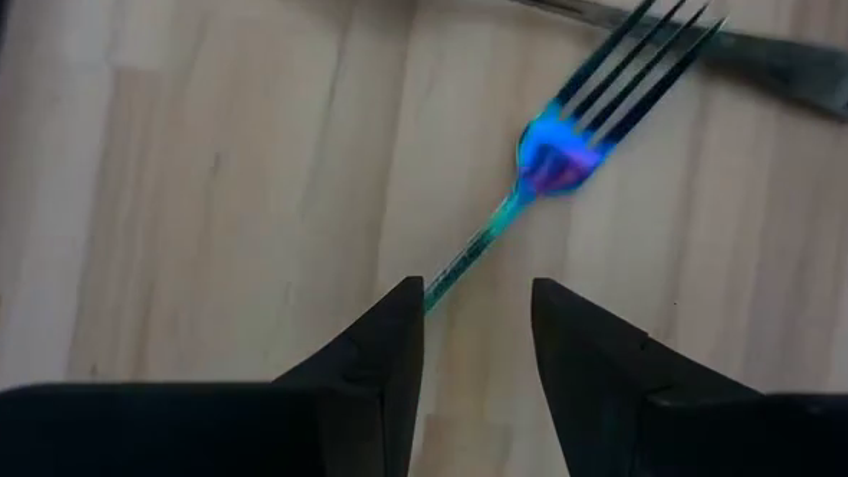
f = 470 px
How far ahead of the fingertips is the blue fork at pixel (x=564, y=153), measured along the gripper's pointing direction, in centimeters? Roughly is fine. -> 4 centimeters.
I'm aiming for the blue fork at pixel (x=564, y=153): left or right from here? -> Right.
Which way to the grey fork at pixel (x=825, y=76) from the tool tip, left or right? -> Right.
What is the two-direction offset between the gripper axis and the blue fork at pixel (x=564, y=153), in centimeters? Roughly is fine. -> Right by 2 centimeters / up by 3 centimeters.
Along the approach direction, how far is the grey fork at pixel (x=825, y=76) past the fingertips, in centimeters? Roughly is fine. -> 5 centimeters.
